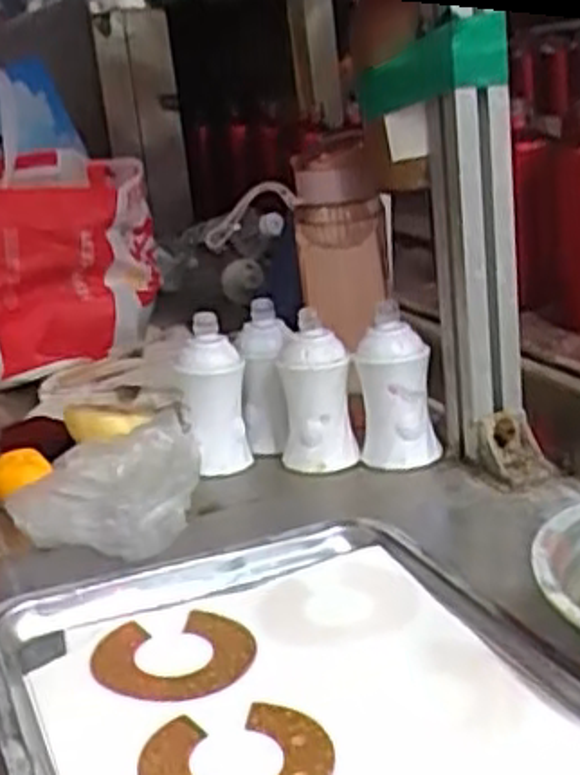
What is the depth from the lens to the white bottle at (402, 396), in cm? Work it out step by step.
Opposite edges: (389, 300), (402, 470)
True span across the view ≈ 12.7 cm
Span in the image = √((402 − 389)² + (470 − 300)²) = 170 px
Focal length ≈ 1030 px
Depth = focal length × true span ÷ span in the image = 1030 × 12.7 ÷ 170 = 76.9 cm
